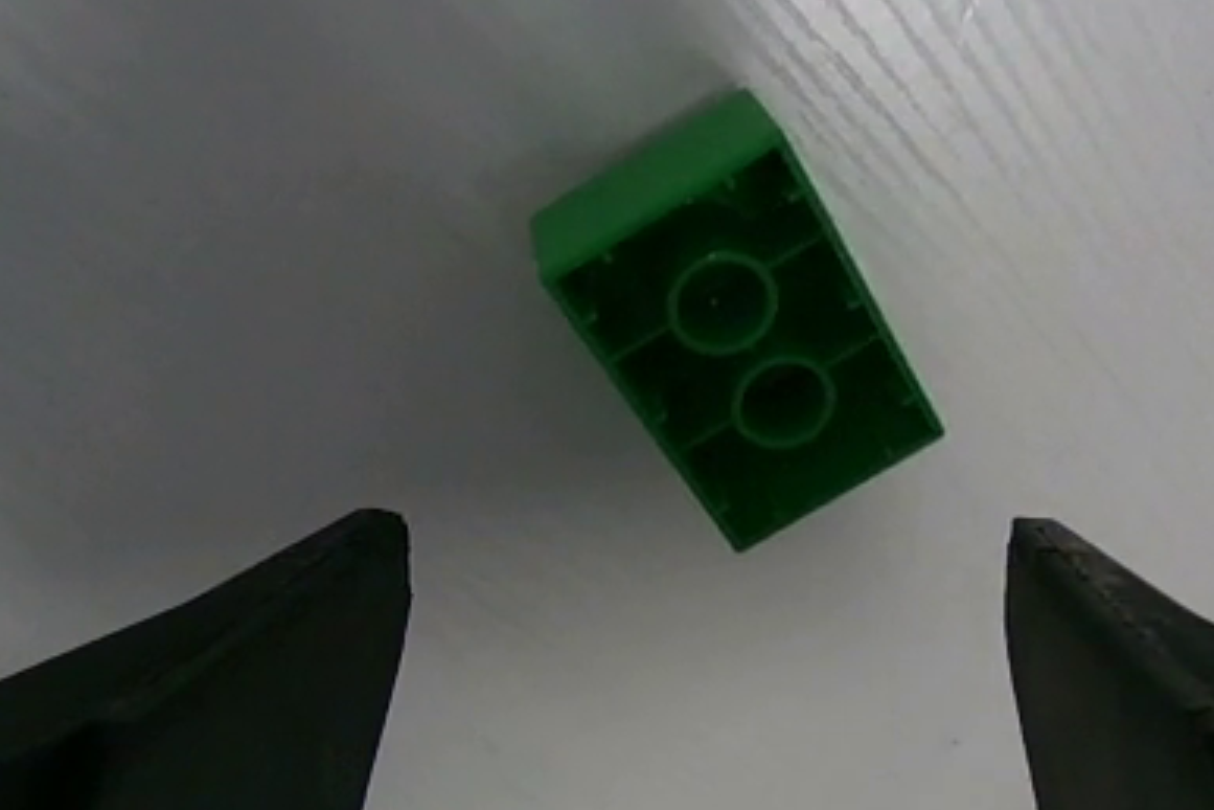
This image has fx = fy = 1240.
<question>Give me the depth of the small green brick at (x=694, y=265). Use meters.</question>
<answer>Its depth is about 0.144 m.</answer>
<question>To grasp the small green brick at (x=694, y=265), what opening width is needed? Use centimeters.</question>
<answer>3.2 cm, roughly.</answer>
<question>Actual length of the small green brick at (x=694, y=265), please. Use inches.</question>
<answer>Approximately 2.0 in.</answer>
